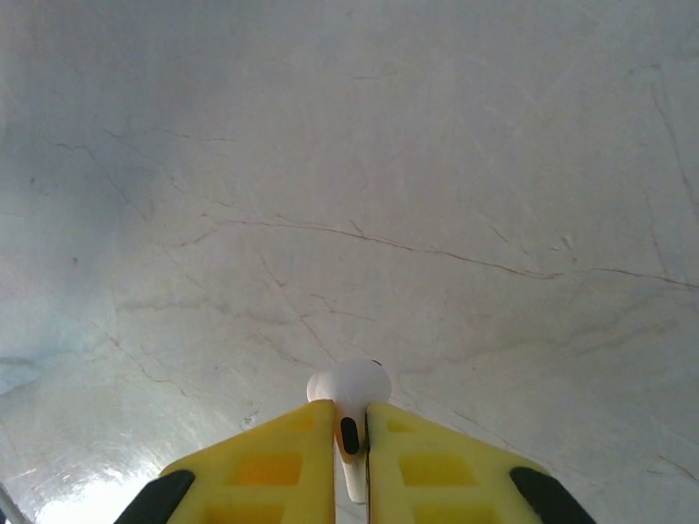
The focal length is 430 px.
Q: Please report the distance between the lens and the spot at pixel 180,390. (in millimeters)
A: 195 millimetres.
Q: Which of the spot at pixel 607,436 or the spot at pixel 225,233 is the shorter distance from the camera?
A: The spot at pixel 607,436.
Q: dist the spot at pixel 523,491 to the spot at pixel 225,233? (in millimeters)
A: 148 millimetres.
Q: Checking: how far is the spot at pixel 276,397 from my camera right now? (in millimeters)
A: 169 millimetres.
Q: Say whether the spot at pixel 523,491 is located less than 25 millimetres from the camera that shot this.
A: No.
